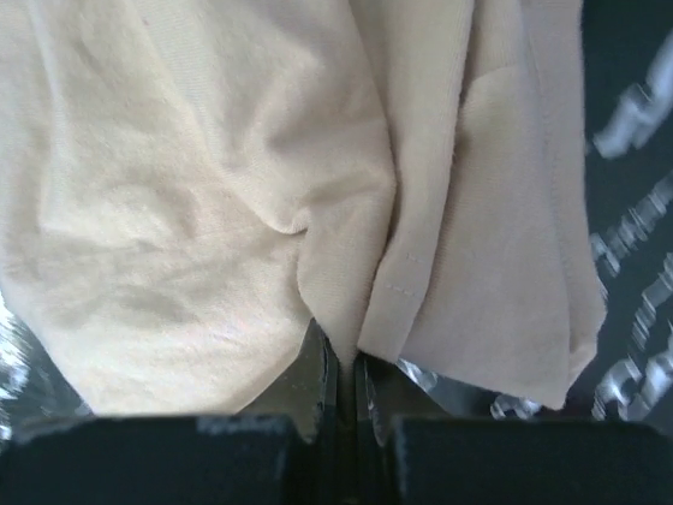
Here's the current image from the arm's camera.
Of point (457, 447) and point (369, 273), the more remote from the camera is point (369, 273).
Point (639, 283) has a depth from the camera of 19.7 cm.
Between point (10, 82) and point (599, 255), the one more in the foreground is point (10, 82).
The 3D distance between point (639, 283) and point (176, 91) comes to 19.7 cm.
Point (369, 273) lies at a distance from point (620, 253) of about 12.9 cm.
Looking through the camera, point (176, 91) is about 14.6 cm away.
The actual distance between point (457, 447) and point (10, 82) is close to 18.9 cm.
